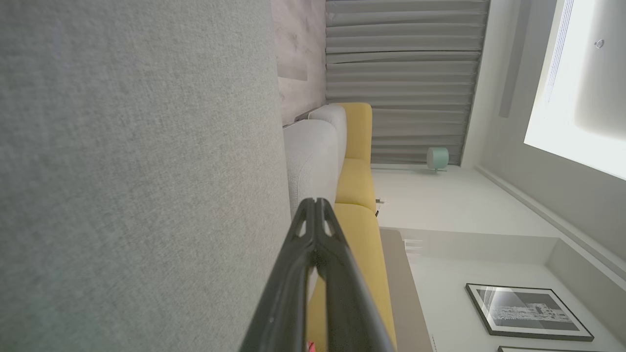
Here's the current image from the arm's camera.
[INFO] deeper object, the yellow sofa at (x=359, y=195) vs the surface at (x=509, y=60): The surface at (x=509, y=60)
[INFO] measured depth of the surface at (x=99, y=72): 9cm
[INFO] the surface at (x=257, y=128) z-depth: 25cm
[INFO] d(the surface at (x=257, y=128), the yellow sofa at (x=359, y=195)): 168cm
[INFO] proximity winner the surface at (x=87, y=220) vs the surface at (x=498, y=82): The surface at (x=87, y=220)
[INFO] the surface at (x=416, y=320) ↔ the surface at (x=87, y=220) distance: 144cm
